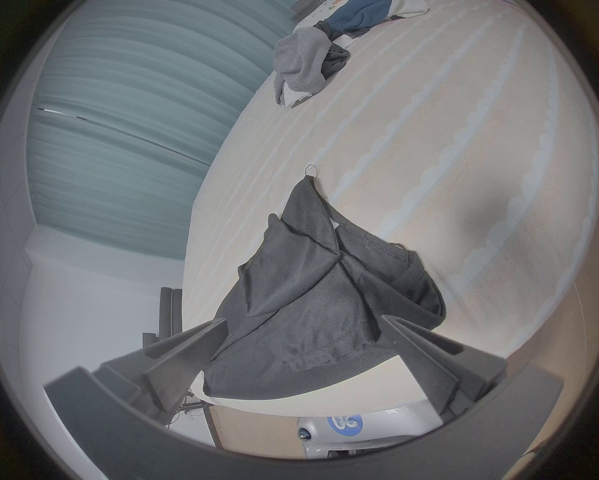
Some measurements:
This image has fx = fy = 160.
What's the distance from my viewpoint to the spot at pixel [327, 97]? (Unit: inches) 10.0 in
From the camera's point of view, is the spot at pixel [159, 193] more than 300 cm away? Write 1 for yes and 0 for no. 0
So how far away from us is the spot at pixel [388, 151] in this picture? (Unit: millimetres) 153 mm
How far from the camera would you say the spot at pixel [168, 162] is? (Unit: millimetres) 1187 mm
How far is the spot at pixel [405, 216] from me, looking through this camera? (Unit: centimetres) 13.0 cm
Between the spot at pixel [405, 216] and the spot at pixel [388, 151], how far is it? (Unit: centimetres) 8.2 cm
